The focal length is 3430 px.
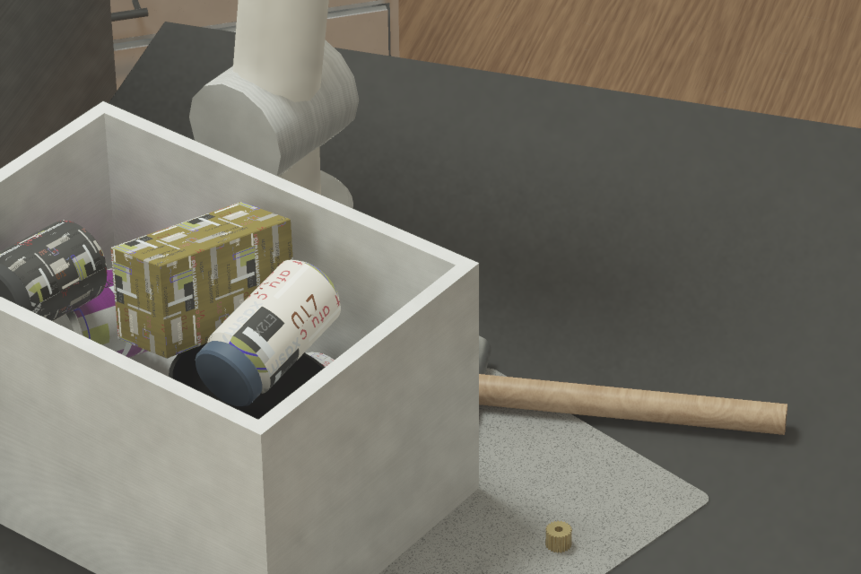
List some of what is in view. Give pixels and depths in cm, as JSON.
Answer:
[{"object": "box", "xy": [195, 275], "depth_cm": 259.2}, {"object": "gear", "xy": [558, 536], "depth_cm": 265.4}]

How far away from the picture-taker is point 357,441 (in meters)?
2.546

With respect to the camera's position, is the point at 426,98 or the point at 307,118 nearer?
the point at 307,118

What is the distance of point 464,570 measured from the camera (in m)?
2.647

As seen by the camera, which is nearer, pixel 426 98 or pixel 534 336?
pixel 534 336

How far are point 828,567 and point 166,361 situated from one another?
589 mm

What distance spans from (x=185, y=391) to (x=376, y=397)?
0.507 feet

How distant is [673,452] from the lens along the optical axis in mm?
2765

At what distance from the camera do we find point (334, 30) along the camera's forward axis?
4.397 m

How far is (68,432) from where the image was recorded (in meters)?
2.578

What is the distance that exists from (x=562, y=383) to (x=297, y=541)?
35.6cm

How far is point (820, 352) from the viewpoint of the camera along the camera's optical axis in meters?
2.870

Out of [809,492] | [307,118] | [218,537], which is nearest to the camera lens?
[218,537]

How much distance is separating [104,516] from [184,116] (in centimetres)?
66.0

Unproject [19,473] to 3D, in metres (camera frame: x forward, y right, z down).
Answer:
(2.647, -0.318, 0.144)

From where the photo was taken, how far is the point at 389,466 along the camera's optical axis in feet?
8.526

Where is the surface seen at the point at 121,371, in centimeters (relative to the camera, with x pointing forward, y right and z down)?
(249.9, -22.5, 6.2)

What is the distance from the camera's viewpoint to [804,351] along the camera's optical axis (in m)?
2.872
